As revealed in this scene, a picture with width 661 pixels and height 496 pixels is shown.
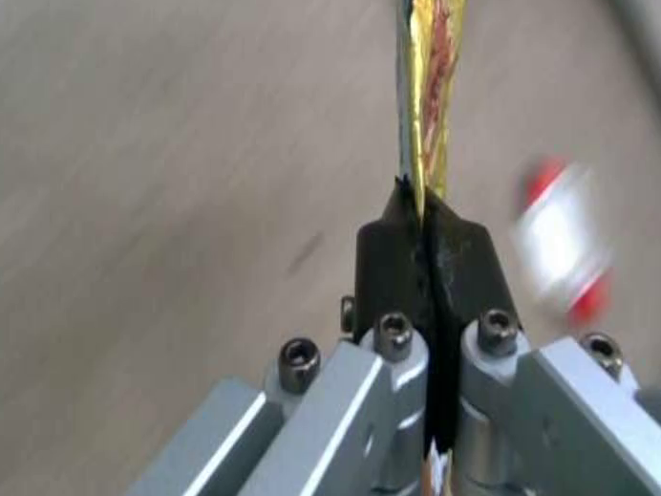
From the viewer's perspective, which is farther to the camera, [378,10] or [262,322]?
[378,10]

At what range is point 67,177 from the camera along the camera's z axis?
245 mm

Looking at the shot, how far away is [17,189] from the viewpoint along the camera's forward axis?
23.0 centimetres

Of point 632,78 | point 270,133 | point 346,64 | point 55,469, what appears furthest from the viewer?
point 632,78

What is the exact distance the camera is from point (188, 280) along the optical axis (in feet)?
0.87

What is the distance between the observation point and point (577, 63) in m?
0.80

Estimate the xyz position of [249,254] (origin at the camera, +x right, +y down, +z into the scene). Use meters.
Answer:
(-0.049, 0.003, 0.291)

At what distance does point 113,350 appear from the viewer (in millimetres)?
233

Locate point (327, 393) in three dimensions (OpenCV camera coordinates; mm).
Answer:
(0, 17, 76)

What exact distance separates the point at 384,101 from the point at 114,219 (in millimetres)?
249

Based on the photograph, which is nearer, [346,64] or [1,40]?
[1,40]

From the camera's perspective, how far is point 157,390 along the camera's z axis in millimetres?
238

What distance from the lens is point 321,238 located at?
1.076 feet

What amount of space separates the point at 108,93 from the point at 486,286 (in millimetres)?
243

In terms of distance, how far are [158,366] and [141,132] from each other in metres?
0.10

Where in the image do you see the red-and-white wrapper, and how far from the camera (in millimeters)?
(562,247), 498 millimeters

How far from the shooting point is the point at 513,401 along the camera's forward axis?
8.3 centimetres

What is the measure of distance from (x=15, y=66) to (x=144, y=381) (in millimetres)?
138
